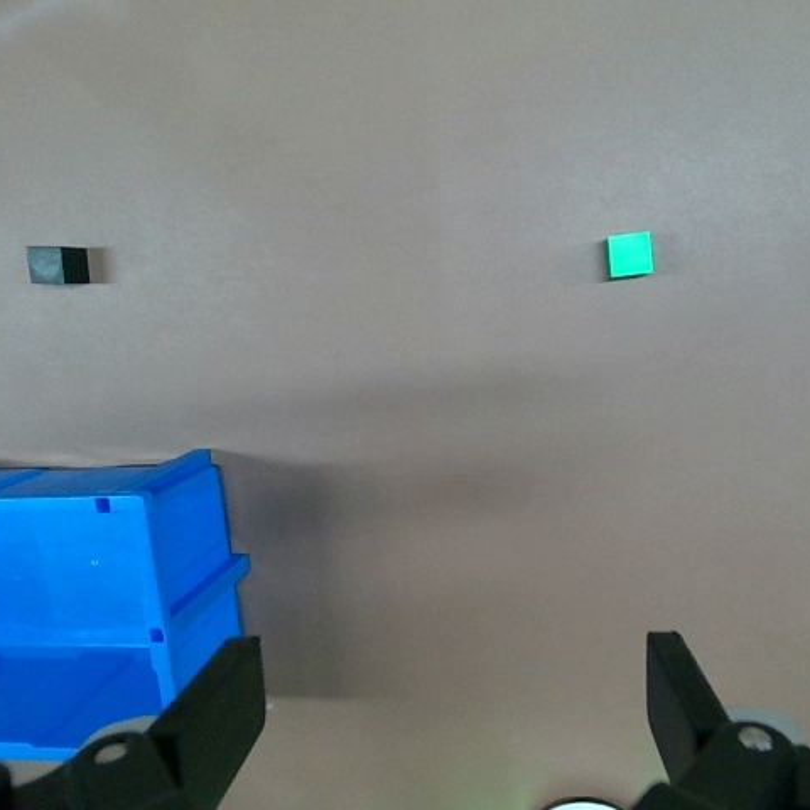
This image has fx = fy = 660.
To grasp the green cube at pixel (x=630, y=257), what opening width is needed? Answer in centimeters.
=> 3.7
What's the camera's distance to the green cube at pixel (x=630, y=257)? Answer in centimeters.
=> 56.5
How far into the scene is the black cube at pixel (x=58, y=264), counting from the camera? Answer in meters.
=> 0.617
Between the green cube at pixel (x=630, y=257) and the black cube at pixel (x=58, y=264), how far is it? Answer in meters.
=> 0.536
